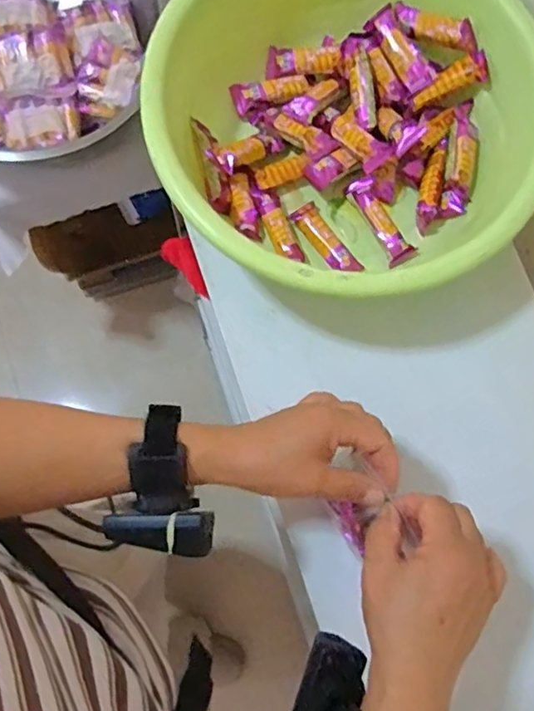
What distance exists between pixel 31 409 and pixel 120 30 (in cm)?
69.5

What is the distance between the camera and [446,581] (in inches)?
12.86

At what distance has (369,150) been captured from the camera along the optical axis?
0.55 meters

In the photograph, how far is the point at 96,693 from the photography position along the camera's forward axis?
0.30 meters

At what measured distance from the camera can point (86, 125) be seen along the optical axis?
2.758 ft

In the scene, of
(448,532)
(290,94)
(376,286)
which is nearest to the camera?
(448,532)

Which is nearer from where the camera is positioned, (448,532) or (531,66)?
(448,532)

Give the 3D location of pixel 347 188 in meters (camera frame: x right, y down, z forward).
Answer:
(0.079, -0.162, 0.580)

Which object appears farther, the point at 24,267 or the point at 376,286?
the point at 24,267

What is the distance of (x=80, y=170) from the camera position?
0.89 metres

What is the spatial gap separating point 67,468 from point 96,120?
25.36 inches

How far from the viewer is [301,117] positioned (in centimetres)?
56.8

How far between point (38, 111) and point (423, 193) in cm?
56.6

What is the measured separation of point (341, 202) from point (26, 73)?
21.00 inches

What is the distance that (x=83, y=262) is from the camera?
1269 millimetres

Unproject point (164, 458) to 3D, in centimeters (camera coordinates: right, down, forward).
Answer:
(-6.4, 6.5, 35.7)

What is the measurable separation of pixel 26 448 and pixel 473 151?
0.47 meters

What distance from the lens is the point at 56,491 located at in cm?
35.1

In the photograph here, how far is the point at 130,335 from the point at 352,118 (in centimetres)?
89.6

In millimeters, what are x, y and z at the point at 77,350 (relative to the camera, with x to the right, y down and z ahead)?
(-445, -8, 1360)

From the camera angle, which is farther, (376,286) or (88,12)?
(88,12)

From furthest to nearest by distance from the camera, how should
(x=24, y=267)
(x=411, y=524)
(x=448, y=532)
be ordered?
(x=24, y=267)
(x=411, y=524)
(x=448, y=532)

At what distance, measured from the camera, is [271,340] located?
567mm
